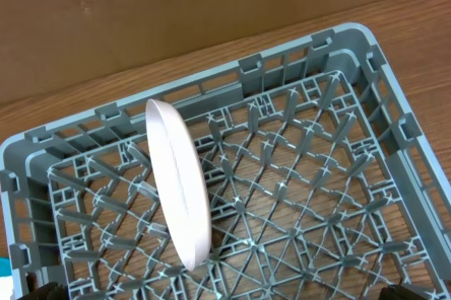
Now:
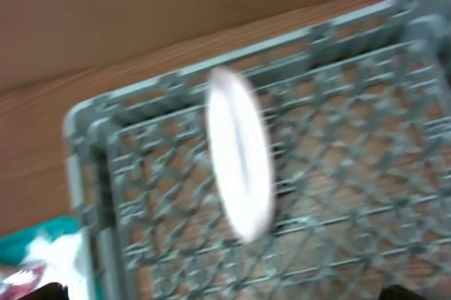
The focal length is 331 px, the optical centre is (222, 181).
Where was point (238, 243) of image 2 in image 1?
[184, 270]
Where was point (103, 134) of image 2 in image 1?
[38, 167]
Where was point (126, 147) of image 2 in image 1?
[65, 179]
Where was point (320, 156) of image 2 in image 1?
[258, 179]
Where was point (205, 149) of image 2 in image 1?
[148, 177]
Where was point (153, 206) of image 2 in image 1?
[96, 238]
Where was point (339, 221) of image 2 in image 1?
[280, 240]
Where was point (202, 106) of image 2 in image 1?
[142, 136]
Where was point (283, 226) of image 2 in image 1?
[227, 249]
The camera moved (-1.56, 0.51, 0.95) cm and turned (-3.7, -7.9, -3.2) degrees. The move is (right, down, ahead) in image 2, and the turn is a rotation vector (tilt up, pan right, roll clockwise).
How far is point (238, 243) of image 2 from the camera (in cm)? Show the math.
Same point in image 1: (184, 270)
Lens distortion: small
Without the rotation = (184, 270) rotated by (3.7, 7.9, 3.2) degrees = (226, 246)
Shift in x = 226 - 238 = -12 px
Pixels from centre = 226 - 222 = 4 px
Depth = (focal length * move right - pixels from centre * move ahead) / shift = (331 * (-1.56) - 4 * 0.95) / (-12) = (-516.36 - 3.8) / (-12) = -520.16 / (-12) = 43.3 cm
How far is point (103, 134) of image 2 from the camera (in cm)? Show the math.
Same point in image 1: (38, 167)
Lens distortion: small
Without the rotation = (38, 167) rotated by (3.7, 7.9, 3.2) degrees = (95, 139)
Shift in x = 95 - 103 = -8 px, too small to triangulate
Depth: about 48.5 cm
